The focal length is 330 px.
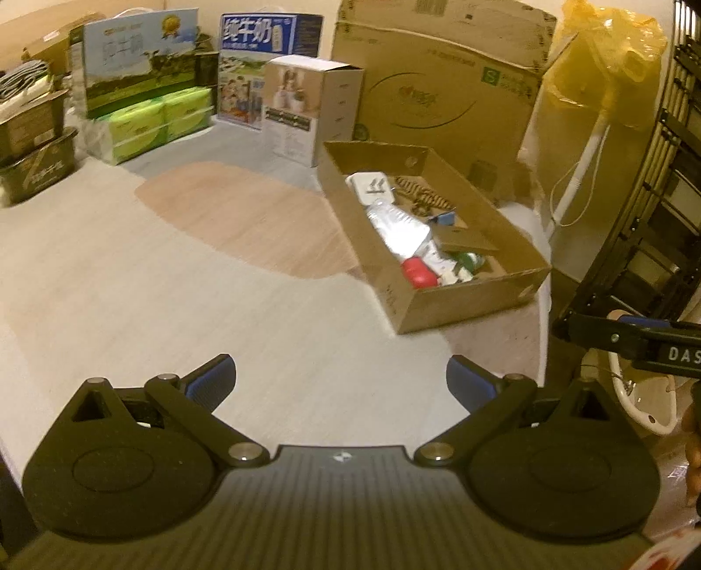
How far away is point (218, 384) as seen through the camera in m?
0.113

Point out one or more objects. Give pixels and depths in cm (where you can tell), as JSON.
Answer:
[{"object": "dark rack", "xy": [657, 197]}, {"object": "shallow cardboard box", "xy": [460, 298], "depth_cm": 31.4}]

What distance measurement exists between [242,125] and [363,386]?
656mm

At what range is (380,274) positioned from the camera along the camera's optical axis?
1.113 ft

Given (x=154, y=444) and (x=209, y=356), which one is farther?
(x=209, y=356)

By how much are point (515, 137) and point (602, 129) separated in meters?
0.531

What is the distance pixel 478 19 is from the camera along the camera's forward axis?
0.382m

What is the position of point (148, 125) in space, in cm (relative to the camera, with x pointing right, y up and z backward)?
(-37.8, 29.9, -50.7)

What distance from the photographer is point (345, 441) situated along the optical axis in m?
0.238

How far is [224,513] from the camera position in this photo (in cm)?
4.1

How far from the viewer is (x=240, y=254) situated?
37.2 cm

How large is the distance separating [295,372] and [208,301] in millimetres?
120

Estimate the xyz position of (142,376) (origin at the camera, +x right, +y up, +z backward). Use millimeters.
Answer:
(-176, -87, -241)

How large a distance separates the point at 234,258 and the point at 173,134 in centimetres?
42.1

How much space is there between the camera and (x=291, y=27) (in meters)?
0.487

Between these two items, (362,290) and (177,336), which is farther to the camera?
(362,290)

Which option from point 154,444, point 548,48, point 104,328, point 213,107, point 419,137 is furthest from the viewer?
point 213,107

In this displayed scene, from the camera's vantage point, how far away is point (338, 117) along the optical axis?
0.545 m
